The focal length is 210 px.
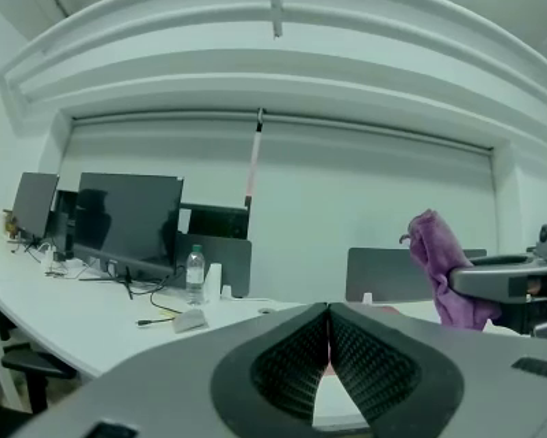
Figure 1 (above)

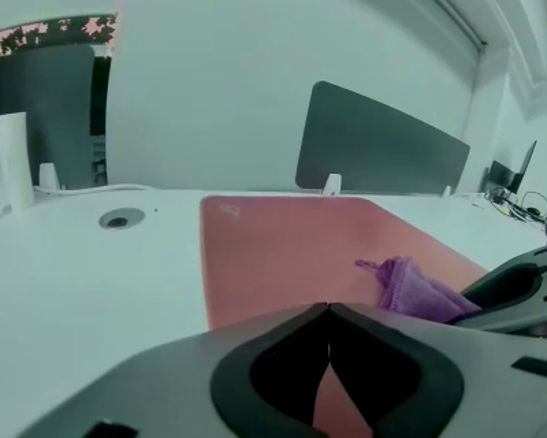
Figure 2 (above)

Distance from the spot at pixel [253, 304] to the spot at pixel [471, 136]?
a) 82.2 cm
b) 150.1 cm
b
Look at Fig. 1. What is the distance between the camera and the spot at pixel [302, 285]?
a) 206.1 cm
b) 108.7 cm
b
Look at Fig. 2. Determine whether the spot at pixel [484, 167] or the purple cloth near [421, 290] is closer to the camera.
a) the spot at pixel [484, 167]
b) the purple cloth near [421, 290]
b
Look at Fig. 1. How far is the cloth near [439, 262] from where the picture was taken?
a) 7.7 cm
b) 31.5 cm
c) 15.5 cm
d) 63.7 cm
c
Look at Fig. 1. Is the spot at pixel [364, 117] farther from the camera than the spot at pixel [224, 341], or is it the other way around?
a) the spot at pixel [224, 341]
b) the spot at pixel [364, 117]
b
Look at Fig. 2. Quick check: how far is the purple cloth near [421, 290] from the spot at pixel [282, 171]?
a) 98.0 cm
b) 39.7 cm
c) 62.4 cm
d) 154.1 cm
c
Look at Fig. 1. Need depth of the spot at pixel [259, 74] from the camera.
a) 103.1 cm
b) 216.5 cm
a
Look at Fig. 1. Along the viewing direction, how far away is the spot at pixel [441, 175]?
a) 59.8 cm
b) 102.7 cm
b
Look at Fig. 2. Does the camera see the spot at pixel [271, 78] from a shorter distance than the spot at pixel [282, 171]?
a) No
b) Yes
b
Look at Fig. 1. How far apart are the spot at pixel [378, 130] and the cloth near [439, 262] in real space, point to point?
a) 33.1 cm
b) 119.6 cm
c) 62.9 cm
b
